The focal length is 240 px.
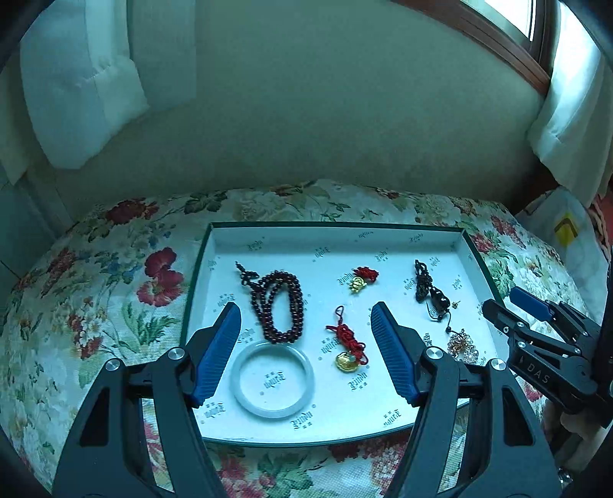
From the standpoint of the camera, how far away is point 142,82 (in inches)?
6.69

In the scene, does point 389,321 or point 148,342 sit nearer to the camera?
point 389,321

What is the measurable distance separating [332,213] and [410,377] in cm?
27.1

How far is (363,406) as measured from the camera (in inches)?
6.42

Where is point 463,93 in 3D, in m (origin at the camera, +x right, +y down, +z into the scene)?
(0.315, -0.309, 0.319)

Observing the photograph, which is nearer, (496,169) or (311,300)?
(311,300)

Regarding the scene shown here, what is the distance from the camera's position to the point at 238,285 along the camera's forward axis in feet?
0.77

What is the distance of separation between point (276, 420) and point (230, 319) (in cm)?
11.6

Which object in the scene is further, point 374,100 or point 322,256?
point 374,100

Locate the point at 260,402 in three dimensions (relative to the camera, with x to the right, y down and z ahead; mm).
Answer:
(-37, 127, 160)

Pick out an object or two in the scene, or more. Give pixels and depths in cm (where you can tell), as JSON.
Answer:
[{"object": "dark red bead necklace", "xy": [277, 304]}, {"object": "pale jade bangle", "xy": [273, 379]}, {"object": "plain padded backrest", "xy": [306, 114], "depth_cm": 34.9}, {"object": "floral cushion", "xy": [95, 306]}, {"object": "shallow white tray", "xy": [267, 236], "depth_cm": 25.9}]

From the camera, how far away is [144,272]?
24.8cm

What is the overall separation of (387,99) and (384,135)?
0.07m

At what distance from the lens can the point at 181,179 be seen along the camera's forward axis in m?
0.39

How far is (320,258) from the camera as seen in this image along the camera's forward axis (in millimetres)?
266

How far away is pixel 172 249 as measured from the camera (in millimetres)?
279

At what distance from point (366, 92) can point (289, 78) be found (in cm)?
13.1

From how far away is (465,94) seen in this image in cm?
31.9
